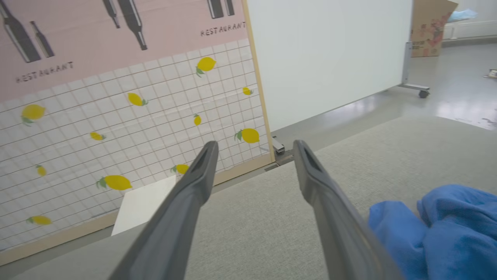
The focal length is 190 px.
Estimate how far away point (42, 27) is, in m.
0.52
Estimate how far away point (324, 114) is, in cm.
134.6
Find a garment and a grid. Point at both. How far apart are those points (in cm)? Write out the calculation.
Garment: pixel (440, 246), depth ≈ 15.2 cm
Grid: pixel (156, 140), depth ≈ 76.4 cm
Offset across the image ≈ 54.1 cm
Depth offset = 76.4 − 15.2 = 61.2 cm
Distance = √(offset across the image² + depth offset²) = √(54.1² + 61.2²) = 81.7 cm
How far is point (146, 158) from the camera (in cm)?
77.6
